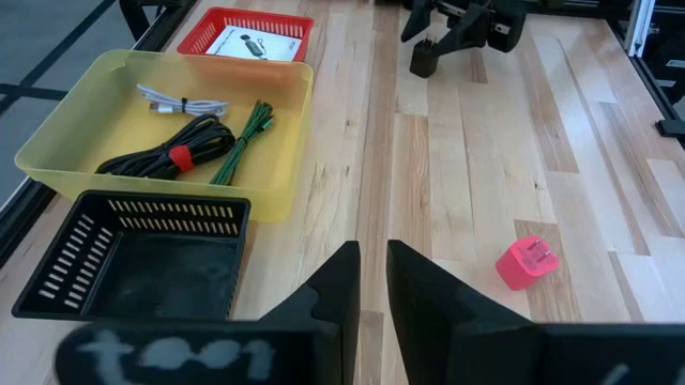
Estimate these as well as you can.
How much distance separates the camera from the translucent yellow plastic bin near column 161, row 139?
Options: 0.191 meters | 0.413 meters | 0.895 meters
0.413 meters
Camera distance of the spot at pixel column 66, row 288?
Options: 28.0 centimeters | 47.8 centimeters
28.0 centimeters
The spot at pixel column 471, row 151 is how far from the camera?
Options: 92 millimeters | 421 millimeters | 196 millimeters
421 millimeters
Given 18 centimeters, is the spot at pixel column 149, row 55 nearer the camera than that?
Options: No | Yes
No
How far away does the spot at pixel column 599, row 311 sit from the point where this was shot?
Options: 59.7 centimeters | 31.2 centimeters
31.2 centimeters
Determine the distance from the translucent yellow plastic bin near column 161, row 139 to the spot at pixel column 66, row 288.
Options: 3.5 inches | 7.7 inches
7.7 inches
